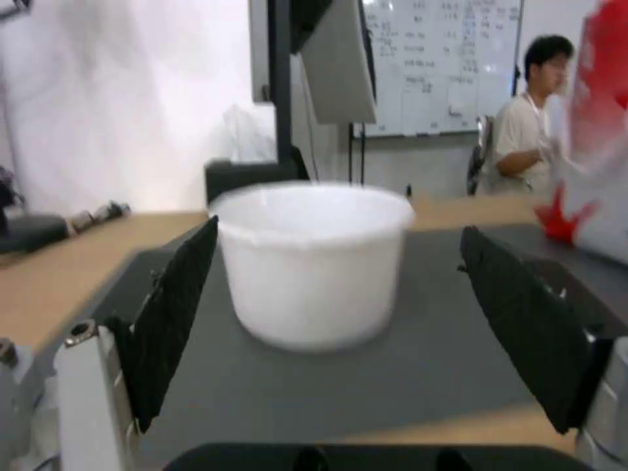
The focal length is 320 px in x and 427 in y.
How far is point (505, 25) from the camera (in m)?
2.917
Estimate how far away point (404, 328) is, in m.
0.352
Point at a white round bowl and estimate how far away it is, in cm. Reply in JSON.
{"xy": [313, 250], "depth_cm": 28.4}
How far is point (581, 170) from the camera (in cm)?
48.1
